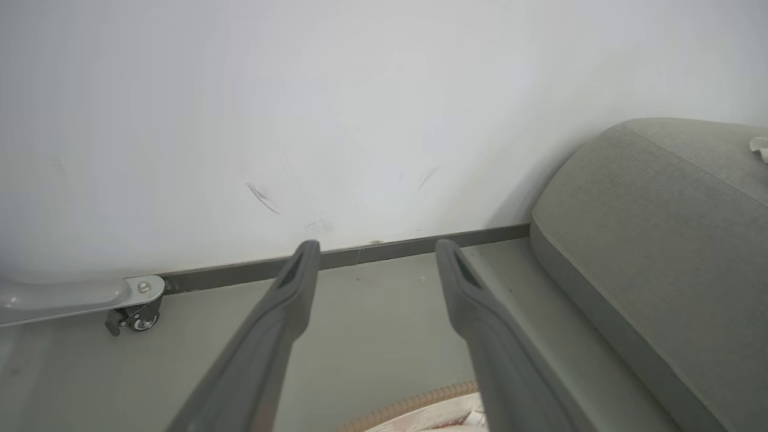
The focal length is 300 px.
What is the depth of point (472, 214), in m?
0.599
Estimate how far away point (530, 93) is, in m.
0.440
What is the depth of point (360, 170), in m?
0.440
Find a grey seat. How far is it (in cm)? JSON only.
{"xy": [649, 227], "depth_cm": 39.6}
